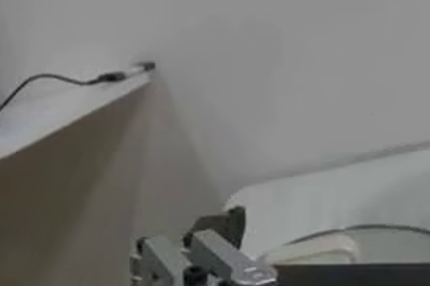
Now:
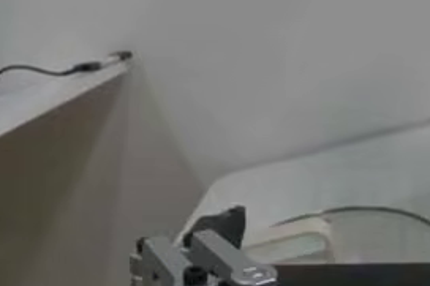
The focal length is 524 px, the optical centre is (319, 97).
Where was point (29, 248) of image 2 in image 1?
[46, 254]
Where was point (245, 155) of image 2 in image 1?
[264, 168]
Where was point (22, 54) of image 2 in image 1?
[49, 61]
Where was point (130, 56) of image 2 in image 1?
[153, 66]
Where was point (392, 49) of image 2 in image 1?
[414, 67]
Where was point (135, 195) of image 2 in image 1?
[153, 204]
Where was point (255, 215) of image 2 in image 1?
[275, 229]
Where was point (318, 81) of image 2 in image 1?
[339, 96]
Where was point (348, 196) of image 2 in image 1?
[369, 213]
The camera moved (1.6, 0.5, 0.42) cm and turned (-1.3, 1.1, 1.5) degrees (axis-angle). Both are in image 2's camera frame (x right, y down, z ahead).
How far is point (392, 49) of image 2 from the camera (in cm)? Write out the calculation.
Match in image 1: (414, 67)
Lens distortion: small
Corrected for the turn = (414, 67) rotated by (1.3, -1.1, -1.5) degrees = (403, 53)
Parallax in x = 403 - 392 = 11 px
Pixels from centre = 403 - 319 = 84 px
Depth = (focal length · move right - pixels from centre · move ahead) / parallax = (524 · 1.6 - 84 · 0.42) / 11 = (838.4 - 35.28) / 11 = 803.12 / 11 = 73.0 cm
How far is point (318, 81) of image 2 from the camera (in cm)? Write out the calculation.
Match in image 1: (339, 96)
Lens distortion: small
Corrected for the turn = (339, 96) rotated by (1.3, -1.1, -1.5) degrees = (329, 84)
Parallax in x = 329 - 318 = 11 px
Pixels from centre = 329 - 319 = 10 px
Depth = (focal length · move right - pixels from centre · move ahead) / parallax = (524 · 1.6 - 10 · 0.42) / 11 = (838.4 - 4.2) / 11 = 834.2 / 11 = 75.8 cm
